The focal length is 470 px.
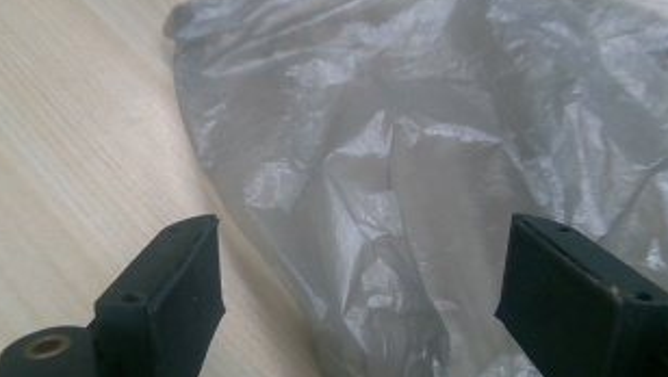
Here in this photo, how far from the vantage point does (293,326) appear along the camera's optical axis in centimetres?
13.6

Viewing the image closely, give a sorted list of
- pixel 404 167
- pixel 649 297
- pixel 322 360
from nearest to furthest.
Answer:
pixel 649 297 → pixel 322 360 → pixel 404 167

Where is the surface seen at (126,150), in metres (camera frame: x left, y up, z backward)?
(0.068, 0.012, -0.152)

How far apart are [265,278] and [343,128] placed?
0.06 metres

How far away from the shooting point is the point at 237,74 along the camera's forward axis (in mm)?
168

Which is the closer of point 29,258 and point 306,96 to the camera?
point 29,258

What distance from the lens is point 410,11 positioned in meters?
0.19

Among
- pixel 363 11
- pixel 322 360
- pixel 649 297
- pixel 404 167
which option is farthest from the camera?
pixel 363 11

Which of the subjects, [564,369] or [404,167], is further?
[404,167]

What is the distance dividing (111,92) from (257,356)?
102mm

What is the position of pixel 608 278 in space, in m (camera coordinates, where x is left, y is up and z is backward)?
(-0.042, -0.014, -0.072)

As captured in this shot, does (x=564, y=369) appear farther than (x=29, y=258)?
No

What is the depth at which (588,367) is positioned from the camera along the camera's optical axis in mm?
71

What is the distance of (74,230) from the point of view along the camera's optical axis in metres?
0.14

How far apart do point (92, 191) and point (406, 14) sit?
13.3 cm

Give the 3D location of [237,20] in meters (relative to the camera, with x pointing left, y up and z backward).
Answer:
(0.036, 0.063, -0.178)

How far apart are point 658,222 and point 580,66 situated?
6.6 centimetres

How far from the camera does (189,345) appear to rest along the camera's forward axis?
79 millimetres

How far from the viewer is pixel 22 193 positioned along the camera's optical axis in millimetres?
142

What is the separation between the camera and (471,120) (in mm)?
172

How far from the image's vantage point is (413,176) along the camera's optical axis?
16.0 centimetres
